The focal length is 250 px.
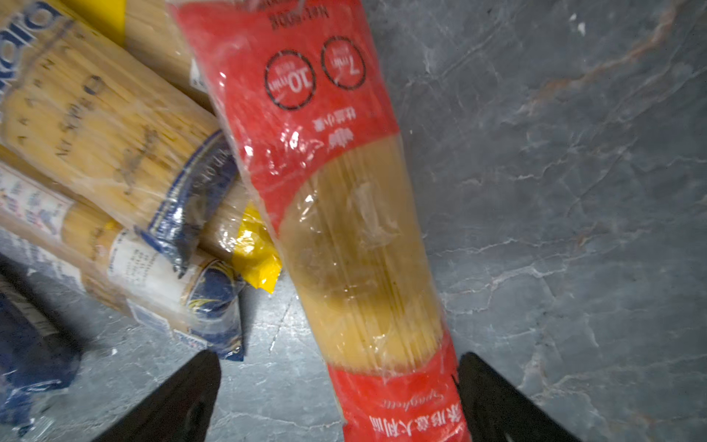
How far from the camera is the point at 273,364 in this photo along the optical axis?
0.186m

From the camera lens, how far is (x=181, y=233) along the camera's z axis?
0.127 m

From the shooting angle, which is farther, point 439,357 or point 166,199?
point 439,357

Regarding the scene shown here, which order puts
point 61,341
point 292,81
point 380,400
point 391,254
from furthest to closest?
point 61,341, point 380,400, point 391,254, point 292,81

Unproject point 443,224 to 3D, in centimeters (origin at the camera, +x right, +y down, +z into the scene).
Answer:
(6.8, 0.3, 16.1)

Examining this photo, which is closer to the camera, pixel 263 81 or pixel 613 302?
pixel 263 81

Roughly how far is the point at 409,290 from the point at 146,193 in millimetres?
141

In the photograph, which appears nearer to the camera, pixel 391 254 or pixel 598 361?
pixel 391 254

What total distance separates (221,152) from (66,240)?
0.372 feet

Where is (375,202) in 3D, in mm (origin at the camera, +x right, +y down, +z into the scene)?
(17, -8, 117)

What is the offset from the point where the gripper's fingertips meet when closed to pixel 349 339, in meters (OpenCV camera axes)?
(0.007, 0.013, 0.046)

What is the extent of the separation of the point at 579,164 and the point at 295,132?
16.8 cm

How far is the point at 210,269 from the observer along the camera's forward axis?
0.465 feet

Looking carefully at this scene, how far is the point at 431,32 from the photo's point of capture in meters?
0.149

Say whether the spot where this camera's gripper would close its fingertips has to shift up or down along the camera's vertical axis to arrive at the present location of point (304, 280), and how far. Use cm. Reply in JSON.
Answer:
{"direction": "up", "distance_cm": 2.0}

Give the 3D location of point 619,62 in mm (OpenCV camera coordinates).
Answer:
(159, -84, 140)

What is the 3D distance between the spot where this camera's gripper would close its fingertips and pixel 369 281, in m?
0.043

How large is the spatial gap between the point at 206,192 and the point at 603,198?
229mm

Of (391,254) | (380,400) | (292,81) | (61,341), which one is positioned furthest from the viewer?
(61,341)

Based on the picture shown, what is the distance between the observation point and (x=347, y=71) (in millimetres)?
107

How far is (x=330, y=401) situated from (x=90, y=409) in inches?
8.14

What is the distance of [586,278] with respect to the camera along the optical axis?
15.5 cm

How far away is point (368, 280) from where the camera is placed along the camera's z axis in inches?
5.02

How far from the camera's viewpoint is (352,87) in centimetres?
10.8

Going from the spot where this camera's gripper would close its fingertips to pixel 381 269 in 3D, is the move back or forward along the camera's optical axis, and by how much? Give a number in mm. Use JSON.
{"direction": "forward", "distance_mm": 32}

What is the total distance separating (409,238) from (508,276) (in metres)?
0.083

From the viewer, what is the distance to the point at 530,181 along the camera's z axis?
15.2 cm
